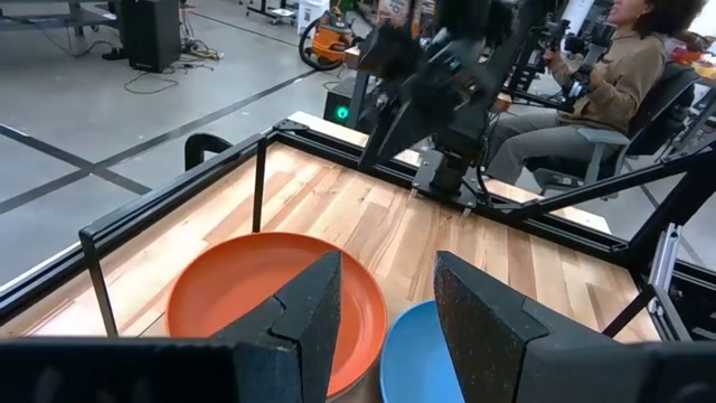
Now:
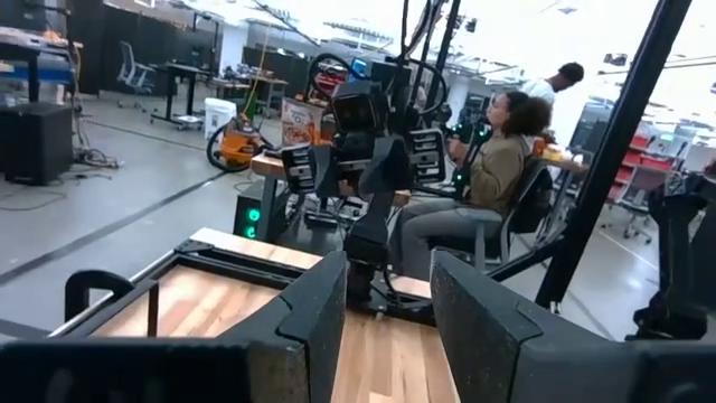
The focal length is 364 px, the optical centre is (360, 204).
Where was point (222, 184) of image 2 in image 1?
[312, 81]
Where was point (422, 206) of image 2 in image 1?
[522, 120]
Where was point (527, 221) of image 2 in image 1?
[649, 141]
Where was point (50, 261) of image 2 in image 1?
[168, 140]
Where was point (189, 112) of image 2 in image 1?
[283, 5]
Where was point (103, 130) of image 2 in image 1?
[205, 22]
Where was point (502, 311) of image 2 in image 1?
on the gripper
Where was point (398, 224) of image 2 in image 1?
[494, 133]
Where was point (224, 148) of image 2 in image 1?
[315, 44]
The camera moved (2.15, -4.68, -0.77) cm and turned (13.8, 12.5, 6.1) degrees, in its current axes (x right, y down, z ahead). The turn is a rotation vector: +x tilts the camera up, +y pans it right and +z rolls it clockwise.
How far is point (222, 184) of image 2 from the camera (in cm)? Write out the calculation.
In image 1: (312, 81)
Lens distortion: small
With the camera's turn undone = (312, 81) rotated by (-13.8, -12.5, -6.1) degrees = (223, 179)
Shift in y = 179 - 184 = -5 px, too small to triangulate
Estimated depth ≈ 370.4 cm
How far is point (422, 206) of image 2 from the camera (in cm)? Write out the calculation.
In image 1: (522, 120)
Lens distortion: small
With the camera's turn undone = (522, 120) rotated by (-13.8, -12.5, -6.1) degrees = (426, 201)
Shift in y = 201 - 206 = -5 px, too small to triangulate
Estimated depth ≈ 203.2 cm
